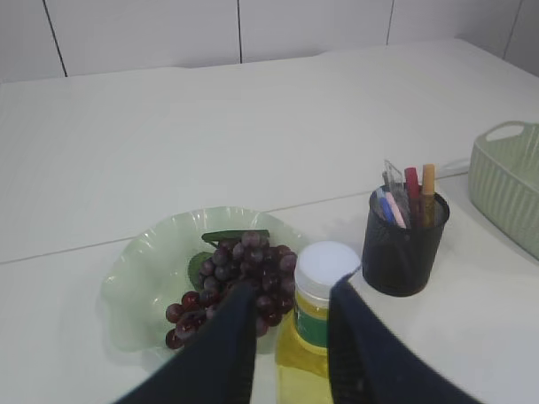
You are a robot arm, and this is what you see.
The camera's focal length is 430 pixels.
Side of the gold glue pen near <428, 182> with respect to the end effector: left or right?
Right
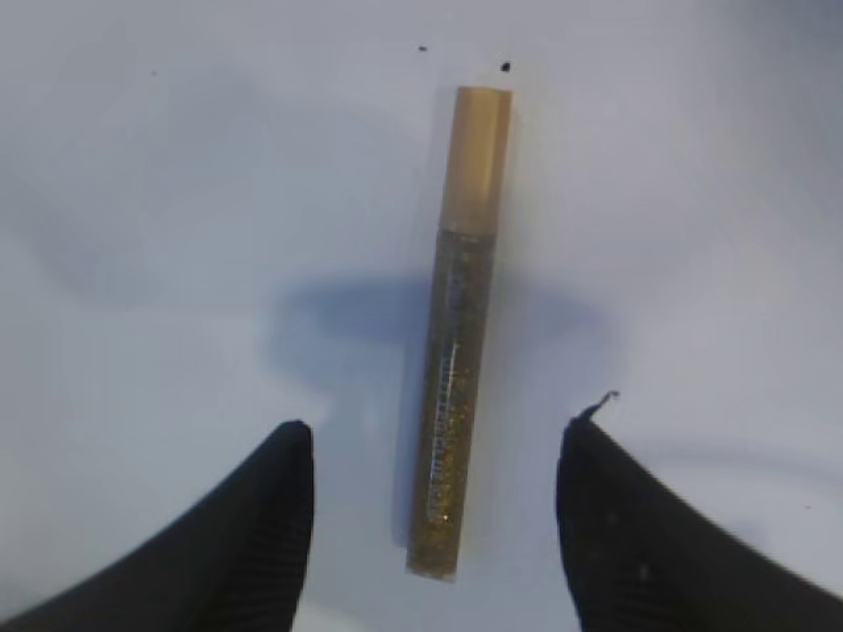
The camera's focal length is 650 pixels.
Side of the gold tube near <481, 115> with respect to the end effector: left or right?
Right
